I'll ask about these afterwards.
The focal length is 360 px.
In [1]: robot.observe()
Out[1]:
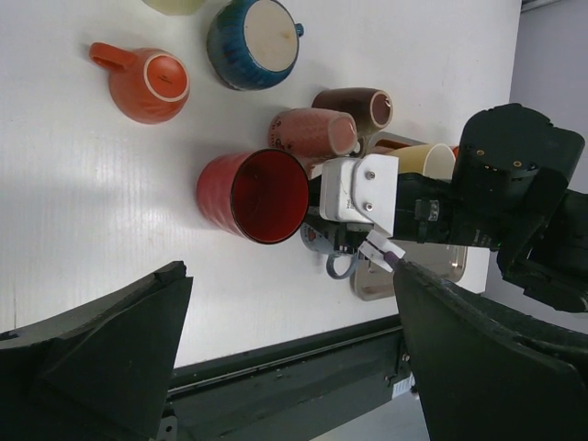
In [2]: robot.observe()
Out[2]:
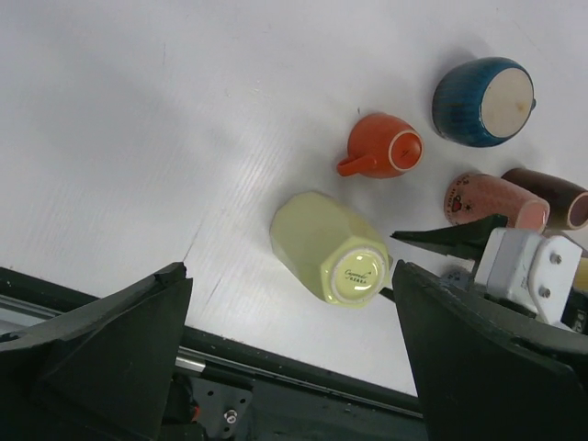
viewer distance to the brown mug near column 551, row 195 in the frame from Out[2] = 0.384 m
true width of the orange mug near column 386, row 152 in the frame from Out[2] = 0.071 m
